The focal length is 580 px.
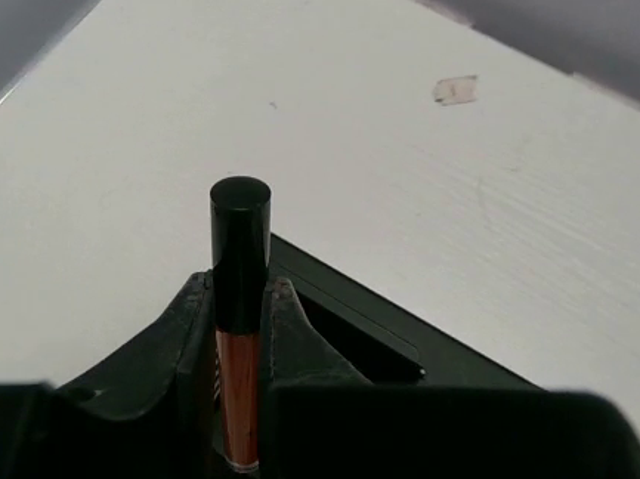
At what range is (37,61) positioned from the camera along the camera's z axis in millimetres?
422

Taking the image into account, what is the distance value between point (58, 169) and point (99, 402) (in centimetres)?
35.6

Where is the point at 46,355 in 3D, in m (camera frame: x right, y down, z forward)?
(-0.166, 0.071, 0.339)

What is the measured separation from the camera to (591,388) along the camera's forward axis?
1.097 ft

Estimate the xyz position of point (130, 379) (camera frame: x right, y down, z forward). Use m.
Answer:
(-0.027, 0.020, 0.081)

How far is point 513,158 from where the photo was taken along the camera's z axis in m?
0.382

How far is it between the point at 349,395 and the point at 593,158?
0.391 meters

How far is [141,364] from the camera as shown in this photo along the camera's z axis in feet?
0.284

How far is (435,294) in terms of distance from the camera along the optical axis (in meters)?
0.352

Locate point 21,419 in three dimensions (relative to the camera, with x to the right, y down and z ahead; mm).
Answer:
(-19, 11, 35)

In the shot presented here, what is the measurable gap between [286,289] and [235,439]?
0.045 metres

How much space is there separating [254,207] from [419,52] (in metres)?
0.320

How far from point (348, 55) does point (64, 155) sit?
0.211 metres

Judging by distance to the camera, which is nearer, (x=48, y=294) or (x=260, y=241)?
(x=260, y=241)

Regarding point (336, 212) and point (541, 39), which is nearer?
point (336, 212)

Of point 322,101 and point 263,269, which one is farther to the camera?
point 322,101

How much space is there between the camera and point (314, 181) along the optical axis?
378 millimetres

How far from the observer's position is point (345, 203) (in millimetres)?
372

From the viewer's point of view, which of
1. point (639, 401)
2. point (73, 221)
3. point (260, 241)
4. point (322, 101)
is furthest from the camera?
point (322, 101)

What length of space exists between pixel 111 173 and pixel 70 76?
0.092 m

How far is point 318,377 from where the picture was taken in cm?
8.4

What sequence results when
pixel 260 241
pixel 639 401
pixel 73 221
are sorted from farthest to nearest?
pixel 73 221
pixel 639 401
pixel 260 241

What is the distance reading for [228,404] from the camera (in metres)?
0.149
